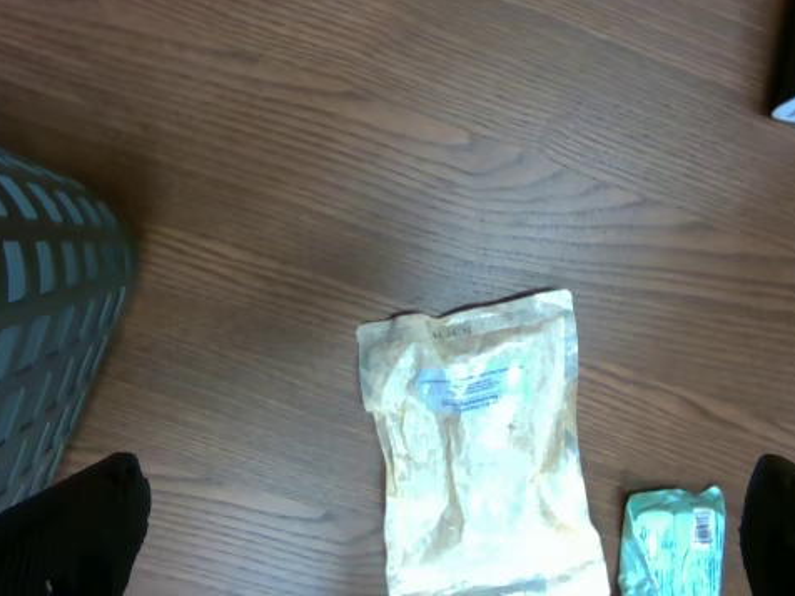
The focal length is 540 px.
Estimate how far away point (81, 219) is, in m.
0.262
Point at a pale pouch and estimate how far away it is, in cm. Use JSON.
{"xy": [470, 373], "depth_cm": 35.8}
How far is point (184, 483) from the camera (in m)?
0.381
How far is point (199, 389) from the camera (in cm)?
37.3
